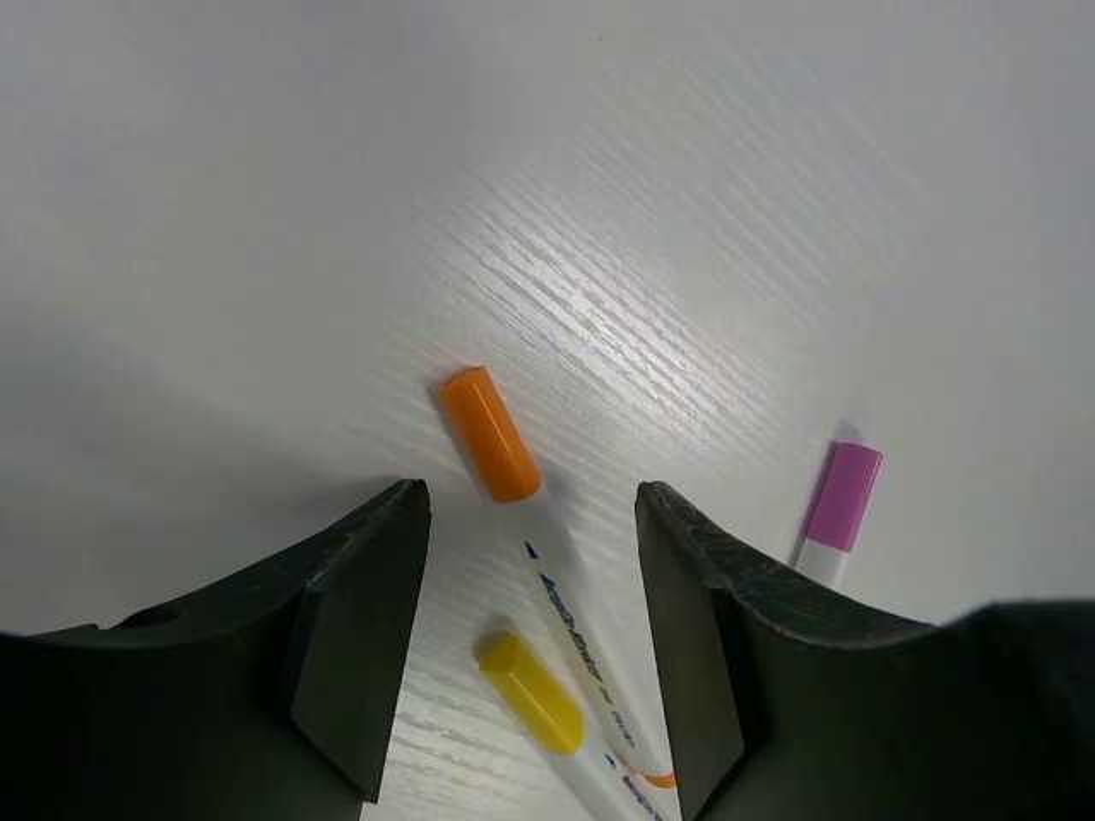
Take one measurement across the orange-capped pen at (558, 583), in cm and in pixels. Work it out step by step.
Physical span ~ 1.4 cm
Endpoints: (538, 594), (585, 570)
Span in the image = sqrt((585 - 538)**2 + (594 - 570)**2) = 53 px
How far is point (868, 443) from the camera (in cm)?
20.3
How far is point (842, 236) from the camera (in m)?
0.19
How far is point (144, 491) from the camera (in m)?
0.13
